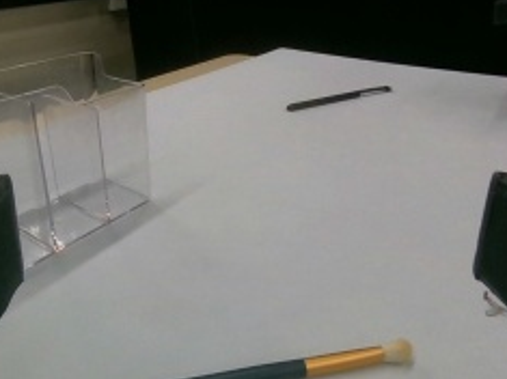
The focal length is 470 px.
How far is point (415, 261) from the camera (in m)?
0.273
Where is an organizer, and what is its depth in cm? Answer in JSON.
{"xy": [39, 121], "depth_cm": 25.1}
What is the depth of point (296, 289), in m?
0.253
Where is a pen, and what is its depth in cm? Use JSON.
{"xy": [296, 106], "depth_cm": 51.3}
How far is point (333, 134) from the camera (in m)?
0.448
